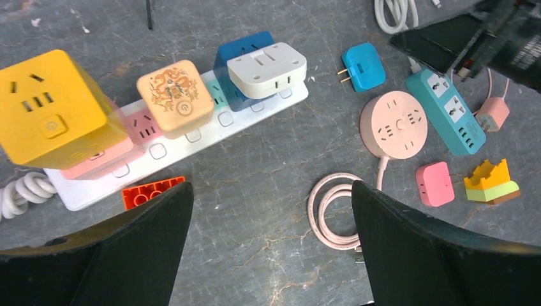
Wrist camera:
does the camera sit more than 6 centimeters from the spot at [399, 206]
Yes
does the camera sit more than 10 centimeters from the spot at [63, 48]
Yes
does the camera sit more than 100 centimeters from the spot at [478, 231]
No
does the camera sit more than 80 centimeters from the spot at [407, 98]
No
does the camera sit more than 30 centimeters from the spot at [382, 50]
Yes
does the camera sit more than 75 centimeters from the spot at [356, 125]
No
